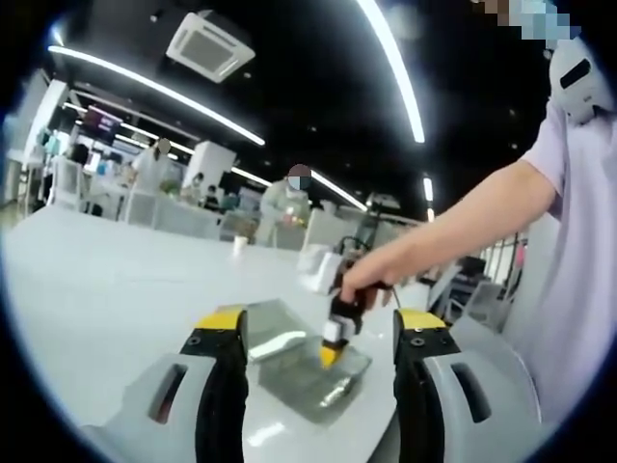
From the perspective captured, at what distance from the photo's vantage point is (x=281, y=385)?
9.05 inches

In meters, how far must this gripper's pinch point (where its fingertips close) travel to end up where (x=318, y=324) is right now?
0.424

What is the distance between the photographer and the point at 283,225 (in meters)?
1.760

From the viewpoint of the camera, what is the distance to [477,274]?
235.3 centimetres

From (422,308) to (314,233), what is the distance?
2.796ft

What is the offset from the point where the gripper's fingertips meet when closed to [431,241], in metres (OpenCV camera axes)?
(0.138, -0.029, 0.089)

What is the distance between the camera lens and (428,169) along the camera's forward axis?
11.842ft

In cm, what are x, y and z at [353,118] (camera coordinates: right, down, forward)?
(57.4, -162.2, 283.7)

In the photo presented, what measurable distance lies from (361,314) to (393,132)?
10.805 feet

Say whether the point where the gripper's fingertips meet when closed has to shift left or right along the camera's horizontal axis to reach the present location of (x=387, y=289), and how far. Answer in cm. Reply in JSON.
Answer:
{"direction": "right", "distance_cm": 11.1}

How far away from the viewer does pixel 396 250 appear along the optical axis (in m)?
0.236

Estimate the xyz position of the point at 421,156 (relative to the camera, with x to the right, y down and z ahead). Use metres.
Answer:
(1.950, -1.230, 3.289)

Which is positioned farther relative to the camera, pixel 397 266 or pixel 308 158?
pixel 308 158

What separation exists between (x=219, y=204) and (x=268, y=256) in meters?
3.016

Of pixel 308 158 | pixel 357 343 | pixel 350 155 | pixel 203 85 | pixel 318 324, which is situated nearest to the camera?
pixel 357 343

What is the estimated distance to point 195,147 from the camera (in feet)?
16.324

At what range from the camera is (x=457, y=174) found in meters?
3.369

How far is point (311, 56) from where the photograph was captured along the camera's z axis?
1743mm

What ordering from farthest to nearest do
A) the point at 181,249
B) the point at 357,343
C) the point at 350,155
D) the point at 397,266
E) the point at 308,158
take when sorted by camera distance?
1. the point at 308,158
2. the point at 350,155
3. the point at 181,249
4. the point at 357,343
5. the point at 397,266

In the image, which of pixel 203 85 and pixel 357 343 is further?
pixel 203 85

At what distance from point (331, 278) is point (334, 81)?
8.666ft

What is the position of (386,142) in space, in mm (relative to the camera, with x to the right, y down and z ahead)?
(1221, -1415, 3241)

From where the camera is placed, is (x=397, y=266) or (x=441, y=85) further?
(x=441, y=85)

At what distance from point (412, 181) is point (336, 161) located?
182.9cm

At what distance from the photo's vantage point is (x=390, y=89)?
2008mm

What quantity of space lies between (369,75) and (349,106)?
72.3 centimetres

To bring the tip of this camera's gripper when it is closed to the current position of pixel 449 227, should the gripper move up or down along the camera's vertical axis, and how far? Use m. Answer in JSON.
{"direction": "up", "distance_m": 0.046}
